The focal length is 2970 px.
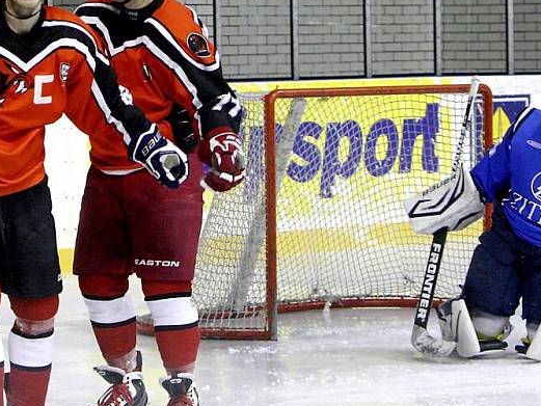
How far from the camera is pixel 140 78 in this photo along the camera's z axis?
26.8 ft

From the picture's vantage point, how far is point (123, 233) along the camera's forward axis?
8412 millimetres

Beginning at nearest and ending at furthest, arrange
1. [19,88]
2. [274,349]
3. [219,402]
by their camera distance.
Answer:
[19,88] → [219,402] → [274,349]

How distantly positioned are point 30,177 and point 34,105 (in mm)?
244

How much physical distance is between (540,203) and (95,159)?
2565 millimetres

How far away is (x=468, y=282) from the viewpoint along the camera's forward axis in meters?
10.9

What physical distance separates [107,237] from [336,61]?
1516 cm

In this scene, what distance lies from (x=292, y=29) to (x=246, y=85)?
155cm

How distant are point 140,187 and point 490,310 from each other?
2782 millimetres

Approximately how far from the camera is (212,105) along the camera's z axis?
319 inches

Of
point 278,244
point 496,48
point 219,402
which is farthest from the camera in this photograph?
point 496,48

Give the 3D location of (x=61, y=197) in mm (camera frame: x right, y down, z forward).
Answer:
(-1063, -26, 15103)

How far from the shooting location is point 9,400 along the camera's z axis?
7.96m

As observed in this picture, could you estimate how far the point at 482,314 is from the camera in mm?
10779

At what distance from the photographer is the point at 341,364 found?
10511 millimetres

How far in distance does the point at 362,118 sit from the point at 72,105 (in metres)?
6.38

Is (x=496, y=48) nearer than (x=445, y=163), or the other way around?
(x=445, y=163)

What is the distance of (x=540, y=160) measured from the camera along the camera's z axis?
34.3 ft

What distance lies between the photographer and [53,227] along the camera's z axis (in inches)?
309

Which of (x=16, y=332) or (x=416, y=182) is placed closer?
(x=16, y=332)

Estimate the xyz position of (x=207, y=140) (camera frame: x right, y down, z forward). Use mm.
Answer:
(-173, -170, 8093)

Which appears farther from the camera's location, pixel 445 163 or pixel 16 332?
pixel 445 163

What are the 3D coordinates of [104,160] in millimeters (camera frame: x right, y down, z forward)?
(-466, -120, 8325)
